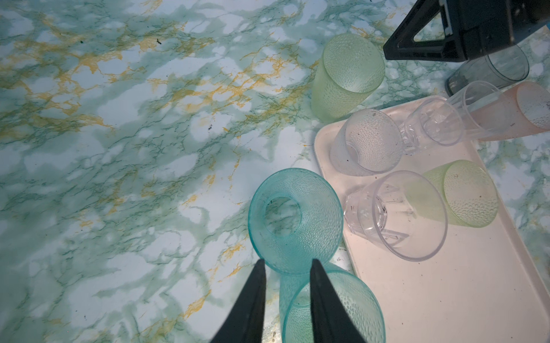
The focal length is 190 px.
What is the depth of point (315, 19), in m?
0.357
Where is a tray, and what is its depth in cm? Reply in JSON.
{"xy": [472, 294], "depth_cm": 27.6}
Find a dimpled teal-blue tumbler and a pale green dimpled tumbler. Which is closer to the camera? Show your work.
Dimpled teal-blue tumbler: at (295, 212), depth ≈ 27.1 cm
Pale green dimpled tumbler: at (333, 101), depth ≈ 24.0 cm
Depths: 24.0 < 27.1
Closer: pale green dimpled tumbler
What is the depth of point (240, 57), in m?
0.316
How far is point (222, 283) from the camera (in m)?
0.238
